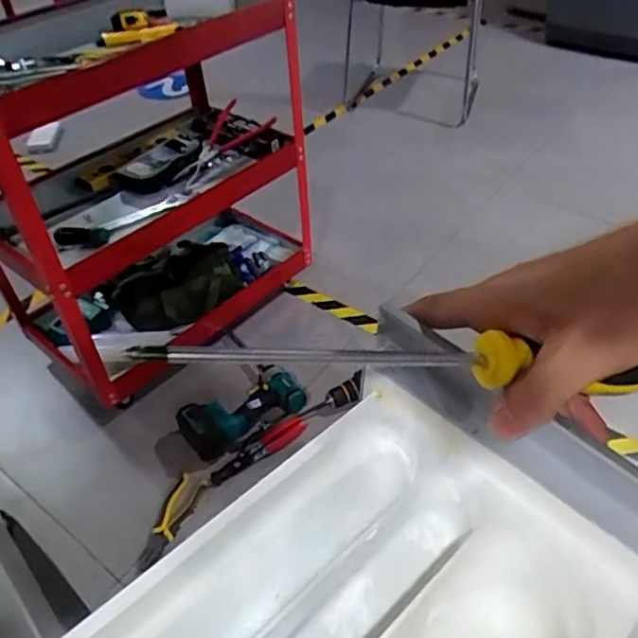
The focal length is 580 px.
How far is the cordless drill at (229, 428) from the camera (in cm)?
127.3
